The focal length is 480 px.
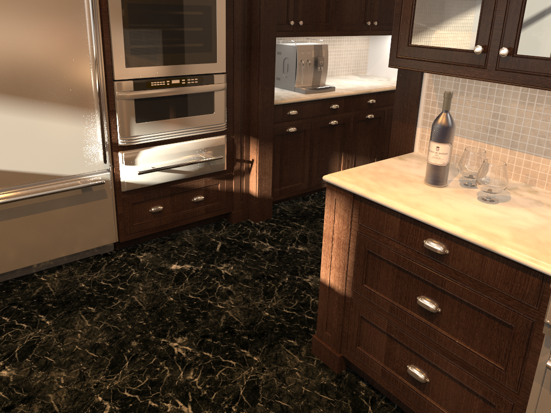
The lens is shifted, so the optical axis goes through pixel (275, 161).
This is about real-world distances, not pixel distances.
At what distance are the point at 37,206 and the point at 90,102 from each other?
65 cm

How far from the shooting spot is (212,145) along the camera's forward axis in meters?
3.27

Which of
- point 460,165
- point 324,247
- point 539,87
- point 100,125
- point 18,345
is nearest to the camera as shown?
point 539,87

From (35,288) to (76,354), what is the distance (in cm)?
68

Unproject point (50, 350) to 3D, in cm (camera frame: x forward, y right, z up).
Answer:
(224, -106, -89)

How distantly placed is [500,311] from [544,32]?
0.90 m

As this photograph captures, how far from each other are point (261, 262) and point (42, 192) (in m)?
1.36

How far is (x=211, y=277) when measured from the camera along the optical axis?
2.88 meters

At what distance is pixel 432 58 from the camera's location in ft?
6.10

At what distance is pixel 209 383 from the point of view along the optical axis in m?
2.07

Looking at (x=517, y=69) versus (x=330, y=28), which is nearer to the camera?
(x=517, y=69)

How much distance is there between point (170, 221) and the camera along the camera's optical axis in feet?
10.7

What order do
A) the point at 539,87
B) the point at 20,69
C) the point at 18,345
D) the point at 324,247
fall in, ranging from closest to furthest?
the point at 539,87 < the point at 324,247 < the point at 18,345 < the point at 20,69

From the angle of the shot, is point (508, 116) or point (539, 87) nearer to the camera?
point (539, 87)

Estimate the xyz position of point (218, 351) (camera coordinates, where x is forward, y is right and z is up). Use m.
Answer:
(2.27, -0.27, -0.91)

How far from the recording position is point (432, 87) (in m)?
2.22

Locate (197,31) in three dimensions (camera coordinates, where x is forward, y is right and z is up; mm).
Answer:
(2992, -490, 820)

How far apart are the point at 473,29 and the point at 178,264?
2.17 m

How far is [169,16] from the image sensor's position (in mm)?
2853

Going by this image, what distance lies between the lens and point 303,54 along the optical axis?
12.5 feet

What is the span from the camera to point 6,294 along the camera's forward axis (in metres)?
2.64

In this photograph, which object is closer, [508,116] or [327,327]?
[508,116]

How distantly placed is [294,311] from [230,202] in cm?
116
